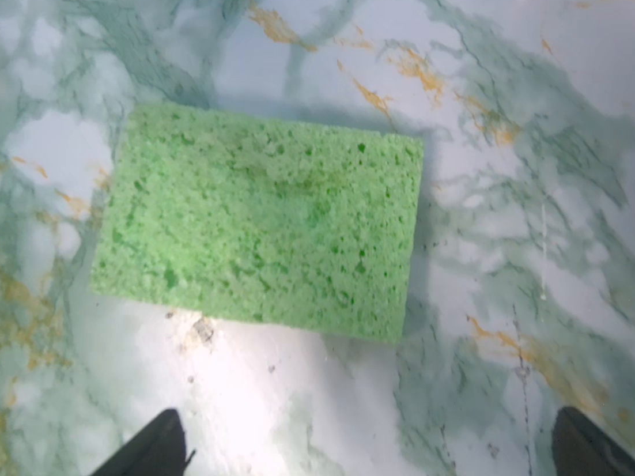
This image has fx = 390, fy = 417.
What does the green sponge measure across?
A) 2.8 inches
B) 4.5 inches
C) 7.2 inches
A
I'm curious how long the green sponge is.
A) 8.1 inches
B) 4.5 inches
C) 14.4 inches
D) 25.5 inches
B
